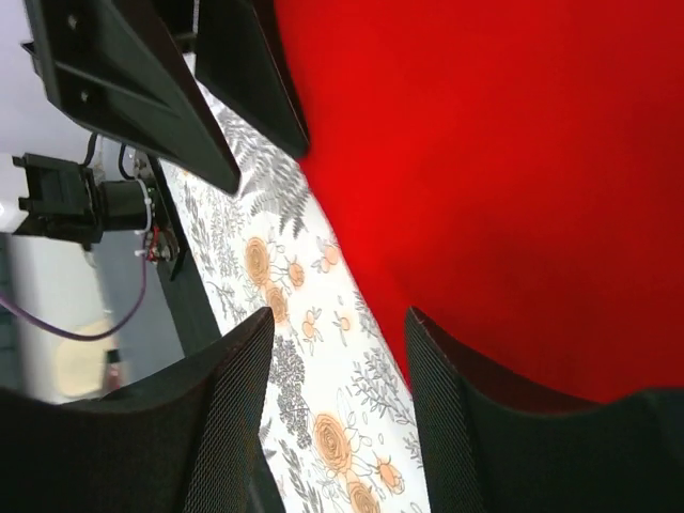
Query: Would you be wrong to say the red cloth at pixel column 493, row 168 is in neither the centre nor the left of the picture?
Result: no
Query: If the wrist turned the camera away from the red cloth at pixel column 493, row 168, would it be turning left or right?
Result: left
